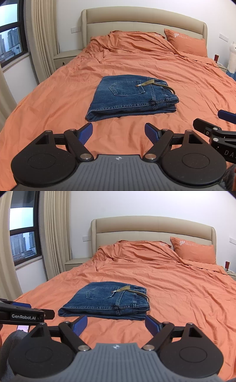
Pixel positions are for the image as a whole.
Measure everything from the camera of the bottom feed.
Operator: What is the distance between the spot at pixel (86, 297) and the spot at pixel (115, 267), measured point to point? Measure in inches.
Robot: 20.2 inches
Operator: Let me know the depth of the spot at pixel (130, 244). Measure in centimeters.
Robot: 117.4 centimeters
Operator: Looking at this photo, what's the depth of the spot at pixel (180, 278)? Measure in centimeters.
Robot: 67.4 centimeters
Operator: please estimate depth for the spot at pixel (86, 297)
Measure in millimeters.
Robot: 441 millimeters
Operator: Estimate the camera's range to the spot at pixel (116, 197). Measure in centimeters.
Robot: 123.1 centimeters
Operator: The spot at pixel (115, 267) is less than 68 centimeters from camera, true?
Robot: No
